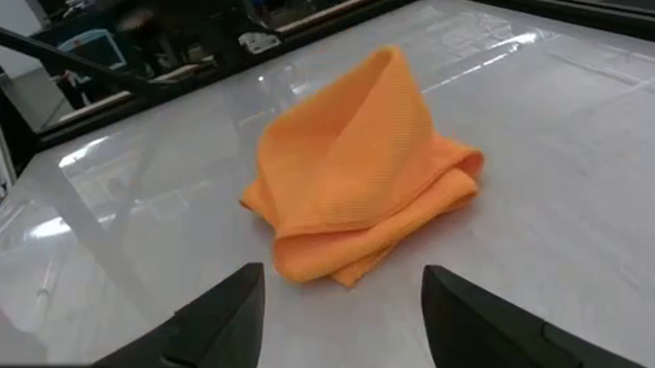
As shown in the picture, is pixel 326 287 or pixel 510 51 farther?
pixel 510 51

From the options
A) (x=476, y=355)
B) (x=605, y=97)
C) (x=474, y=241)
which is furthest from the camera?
(x=605, y=97)

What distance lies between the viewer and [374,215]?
11.01 inches

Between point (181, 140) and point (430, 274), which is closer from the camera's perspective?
point (430, 274)

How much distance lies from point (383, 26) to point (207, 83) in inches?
11.66

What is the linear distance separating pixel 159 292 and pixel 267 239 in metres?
0.094

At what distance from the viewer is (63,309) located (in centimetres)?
33.2

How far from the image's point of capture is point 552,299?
23.0cm

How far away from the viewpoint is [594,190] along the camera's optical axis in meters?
0.286

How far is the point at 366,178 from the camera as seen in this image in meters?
0.281

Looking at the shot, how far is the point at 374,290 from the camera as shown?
26.7cm

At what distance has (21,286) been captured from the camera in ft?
1.237

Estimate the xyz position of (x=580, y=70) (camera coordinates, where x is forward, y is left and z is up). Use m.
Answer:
(0.411, -0.236, 0.106)

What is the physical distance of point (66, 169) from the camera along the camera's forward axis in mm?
586

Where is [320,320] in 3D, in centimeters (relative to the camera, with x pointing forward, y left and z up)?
(25.9, 0.5, -8.5)

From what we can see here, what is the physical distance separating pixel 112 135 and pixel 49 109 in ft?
10.077

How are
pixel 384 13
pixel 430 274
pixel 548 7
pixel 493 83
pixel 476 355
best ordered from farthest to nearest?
pixel 384 13 → pixel 548 7 → pixel 493 83 → pixel 430 274 → pixel 476 355

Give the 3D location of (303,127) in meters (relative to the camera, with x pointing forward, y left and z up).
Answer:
(0.355, 0.021, 0.046)

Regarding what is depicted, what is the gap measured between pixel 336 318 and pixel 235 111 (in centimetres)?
38.8

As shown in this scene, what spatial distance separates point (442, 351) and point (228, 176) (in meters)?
0.370

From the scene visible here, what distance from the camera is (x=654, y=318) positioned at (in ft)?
0.682

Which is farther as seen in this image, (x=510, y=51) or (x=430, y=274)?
(x=510, y=51)

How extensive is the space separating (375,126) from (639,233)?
6.62 inches
